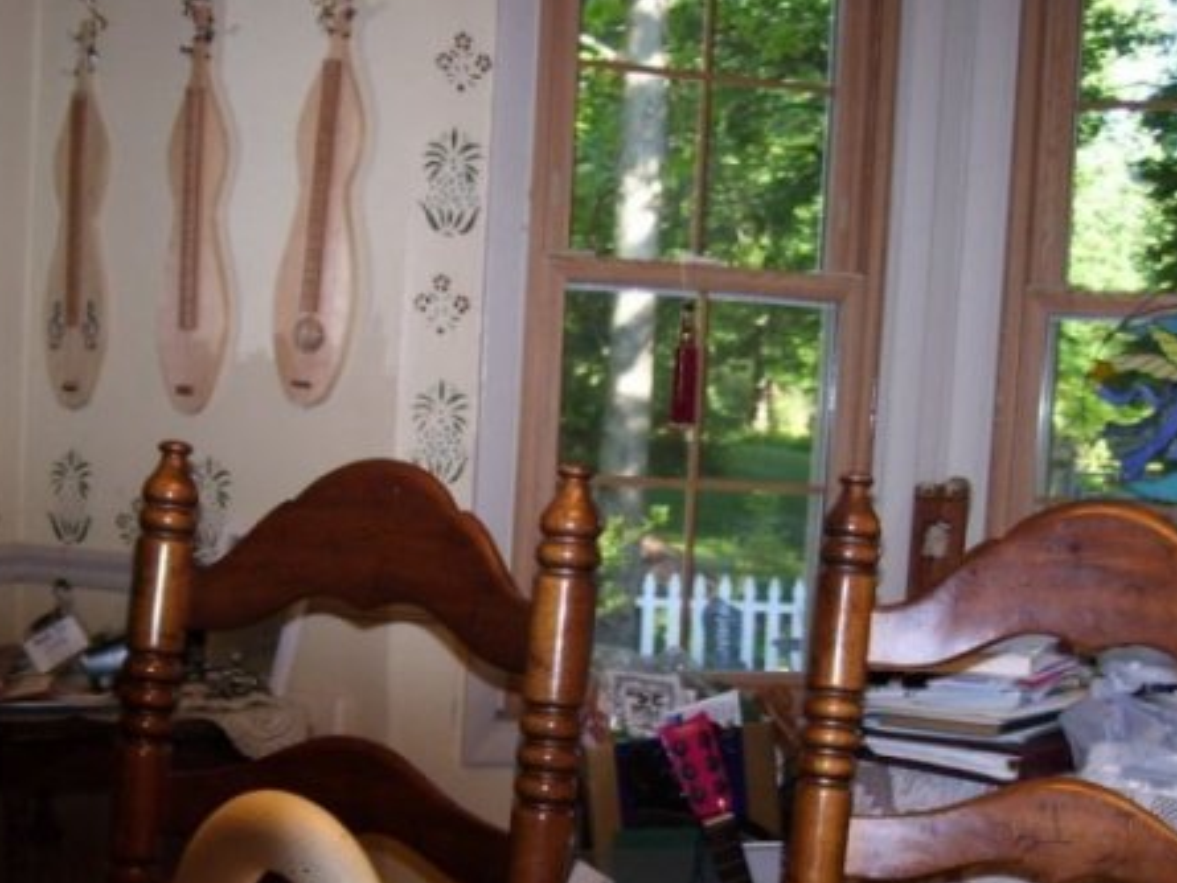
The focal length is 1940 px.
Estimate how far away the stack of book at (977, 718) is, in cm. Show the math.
Edges: (863, 726), (1091, 681)
True size ≈ 26.3 cm
Apparent size = √((1091 - 863)² + (726 - 681)²) = 232 px
Depth = focal length · true size / apparent size = 1940 · 26.3 / 232 = 219.9 cm
